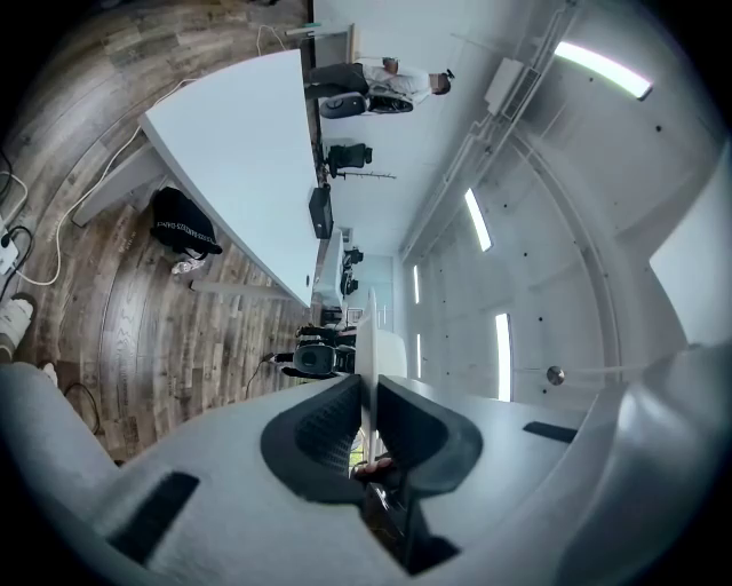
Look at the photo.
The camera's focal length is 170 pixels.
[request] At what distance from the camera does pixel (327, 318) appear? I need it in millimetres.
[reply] 4453 mm
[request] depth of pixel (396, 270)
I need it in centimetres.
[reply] 533.8 cm
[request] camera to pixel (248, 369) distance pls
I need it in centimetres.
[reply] 129.1 cm
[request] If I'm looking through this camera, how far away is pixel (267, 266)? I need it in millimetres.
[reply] 393 mm
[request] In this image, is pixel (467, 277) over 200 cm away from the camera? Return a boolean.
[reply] true
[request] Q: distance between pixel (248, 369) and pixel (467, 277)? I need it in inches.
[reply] 163.8 in
